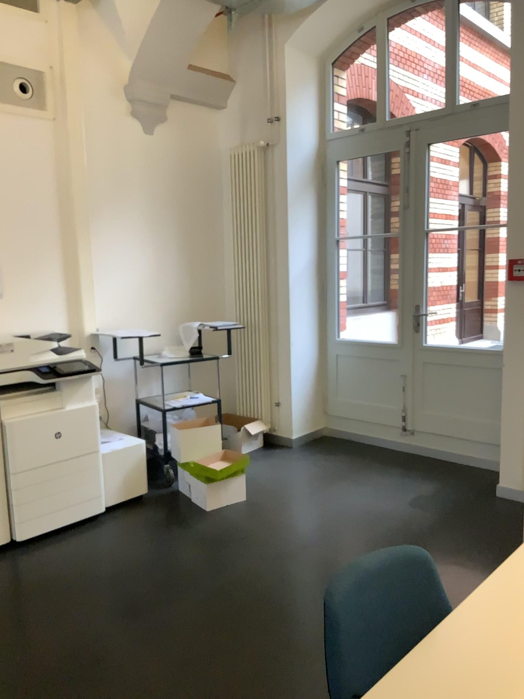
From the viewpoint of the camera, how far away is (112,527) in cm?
357

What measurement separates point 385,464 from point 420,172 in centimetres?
230

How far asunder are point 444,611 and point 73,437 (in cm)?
267

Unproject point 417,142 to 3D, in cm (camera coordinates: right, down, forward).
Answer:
(121, -154, 452)

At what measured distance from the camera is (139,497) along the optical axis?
13.2 feet

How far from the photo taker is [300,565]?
3.05 m

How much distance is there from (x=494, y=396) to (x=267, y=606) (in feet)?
8.21

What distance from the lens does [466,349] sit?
4492 mm

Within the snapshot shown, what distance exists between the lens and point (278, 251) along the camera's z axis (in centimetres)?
493

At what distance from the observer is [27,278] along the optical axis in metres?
4.09

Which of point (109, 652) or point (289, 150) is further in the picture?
point (289, 150)

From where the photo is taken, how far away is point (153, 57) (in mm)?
4430

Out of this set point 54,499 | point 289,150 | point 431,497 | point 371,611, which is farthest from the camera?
point 289,150

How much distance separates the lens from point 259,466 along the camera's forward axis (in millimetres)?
4660

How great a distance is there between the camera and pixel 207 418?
4.44 m

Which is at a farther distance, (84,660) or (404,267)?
(404,267)

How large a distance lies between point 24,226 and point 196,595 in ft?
8.92

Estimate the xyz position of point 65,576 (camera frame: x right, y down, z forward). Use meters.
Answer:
(-1.00, 1.20, 2.99)

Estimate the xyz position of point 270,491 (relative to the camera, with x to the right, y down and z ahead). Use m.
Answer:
(0.07, 1.05, 4.11)

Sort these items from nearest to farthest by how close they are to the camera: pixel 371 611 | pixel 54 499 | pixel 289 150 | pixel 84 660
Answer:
pixel 371 611 < pixel 84 660 < pixel 54 499 < pixel 289 150

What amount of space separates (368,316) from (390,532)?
2071mm

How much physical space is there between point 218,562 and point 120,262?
255cm

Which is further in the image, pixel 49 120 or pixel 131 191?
pixel 131 191
